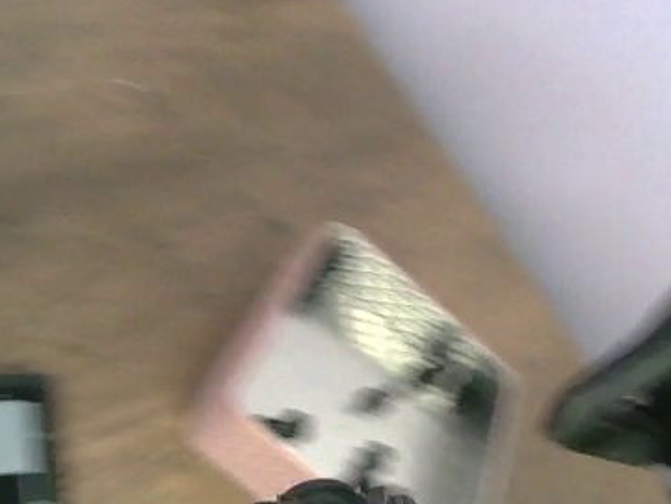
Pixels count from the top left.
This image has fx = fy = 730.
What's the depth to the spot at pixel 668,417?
~22.3 cm
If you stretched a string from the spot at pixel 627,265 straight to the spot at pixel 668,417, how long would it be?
~49.5 cm
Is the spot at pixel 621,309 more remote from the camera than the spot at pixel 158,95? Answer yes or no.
Yes
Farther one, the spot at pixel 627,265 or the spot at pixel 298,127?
The spot at pixel 627,265
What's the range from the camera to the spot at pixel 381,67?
~72.4 cm
